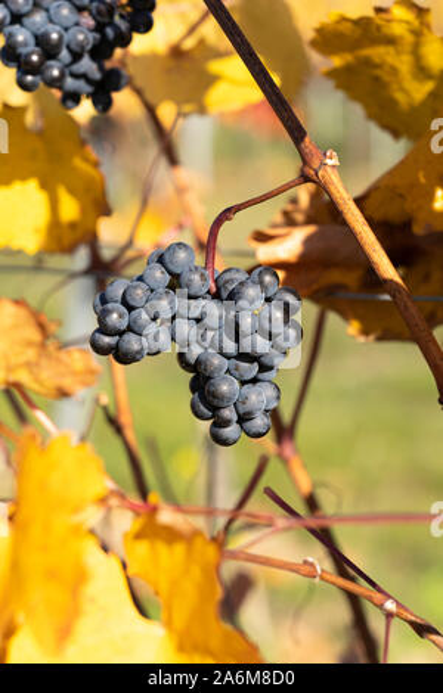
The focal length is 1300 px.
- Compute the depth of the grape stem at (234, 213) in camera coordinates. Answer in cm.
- 56.7 cm.
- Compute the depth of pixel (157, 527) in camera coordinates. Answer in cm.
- 52.0 cm.
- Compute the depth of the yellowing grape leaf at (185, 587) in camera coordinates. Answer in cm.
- 51.6 cm.
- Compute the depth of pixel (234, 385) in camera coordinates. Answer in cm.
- 57.5 cm.
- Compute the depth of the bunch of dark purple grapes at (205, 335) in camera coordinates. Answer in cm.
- 57.4 cm.
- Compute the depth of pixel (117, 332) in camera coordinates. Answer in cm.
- 58.2 cm.
